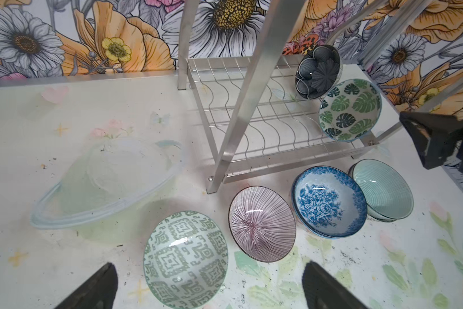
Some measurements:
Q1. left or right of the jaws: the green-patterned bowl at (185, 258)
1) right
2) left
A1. 2) left

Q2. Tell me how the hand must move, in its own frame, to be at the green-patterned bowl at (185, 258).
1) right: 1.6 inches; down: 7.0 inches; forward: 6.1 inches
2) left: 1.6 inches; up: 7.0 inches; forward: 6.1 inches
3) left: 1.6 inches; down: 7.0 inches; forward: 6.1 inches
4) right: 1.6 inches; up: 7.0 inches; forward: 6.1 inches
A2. 3) left: 1.6 inches; down: 7.0 inches; forward: 6.1 inches

